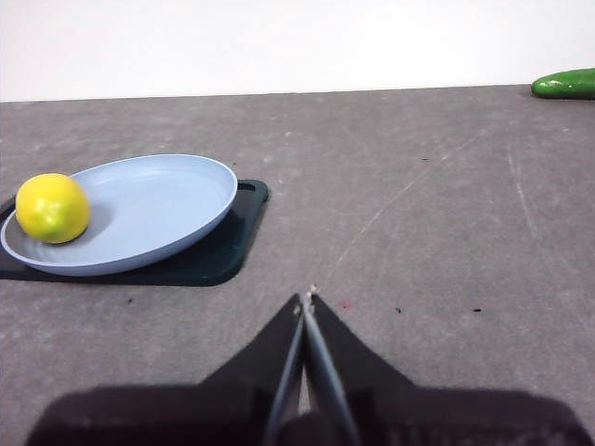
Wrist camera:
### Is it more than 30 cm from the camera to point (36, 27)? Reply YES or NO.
YES

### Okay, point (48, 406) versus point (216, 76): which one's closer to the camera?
point (48, 406)

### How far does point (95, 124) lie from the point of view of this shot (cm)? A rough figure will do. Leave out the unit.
66

